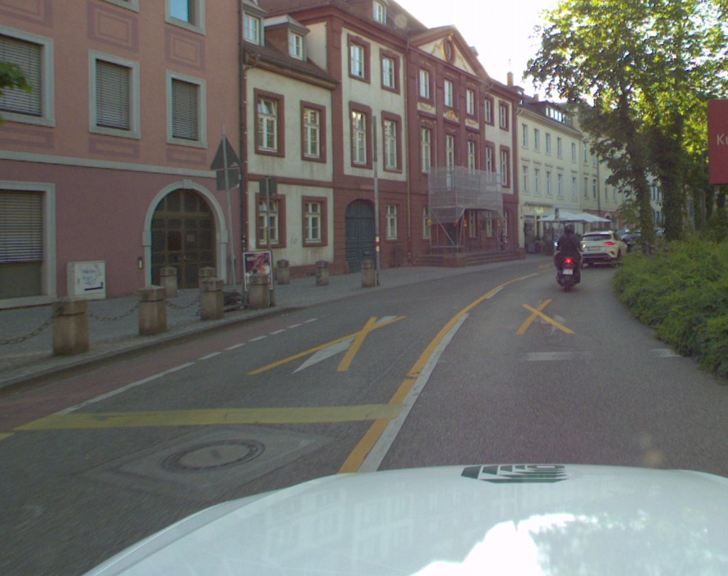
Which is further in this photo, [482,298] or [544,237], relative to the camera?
[544,237]

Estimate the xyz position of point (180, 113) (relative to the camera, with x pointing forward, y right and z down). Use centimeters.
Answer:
(2103, -548, -543)

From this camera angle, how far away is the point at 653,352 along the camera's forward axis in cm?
699

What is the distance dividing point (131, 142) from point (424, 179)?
52.3 feet

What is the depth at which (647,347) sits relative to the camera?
23.9 ft

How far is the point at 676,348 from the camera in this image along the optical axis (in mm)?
7010

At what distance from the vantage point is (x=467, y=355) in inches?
307

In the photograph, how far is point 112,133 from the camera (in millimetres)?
18949

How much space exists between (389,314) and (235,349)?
3.69m

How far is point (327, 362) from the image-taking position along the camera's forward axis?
807 cm

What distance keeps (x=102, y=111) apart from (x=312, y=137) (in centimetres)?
901

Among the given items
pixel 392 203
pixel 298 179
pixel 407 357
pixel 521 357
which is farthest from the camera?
pixel 392 203

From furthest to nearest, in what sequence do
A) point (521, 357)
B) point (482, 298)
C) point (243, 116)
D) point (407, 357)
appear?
point (243, 116)
point (482, 298)
point (407, 357)
point (521, 357)

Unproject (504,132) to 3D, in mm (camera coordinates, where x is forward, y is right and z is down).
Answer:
(40758, 9509, -10241)

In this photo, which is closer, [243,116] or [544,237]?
[243,116]

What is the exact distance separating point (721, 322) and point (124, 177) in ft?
56.3

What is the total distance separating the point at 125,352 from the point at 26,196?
9735 millimetres

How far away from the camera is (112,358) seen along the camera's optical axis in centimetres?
932

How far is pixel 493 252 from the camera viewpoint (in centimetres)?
3546

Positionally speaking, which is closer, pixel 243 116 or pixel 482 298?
pixel 482 298

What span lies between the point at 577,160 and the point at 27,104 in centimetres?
4612

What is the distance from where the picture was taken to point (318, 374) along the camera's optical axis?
743 centimetres

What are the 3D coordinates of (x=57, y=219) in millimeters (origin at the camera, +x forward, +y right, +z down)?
(17962, -7420, -1800)
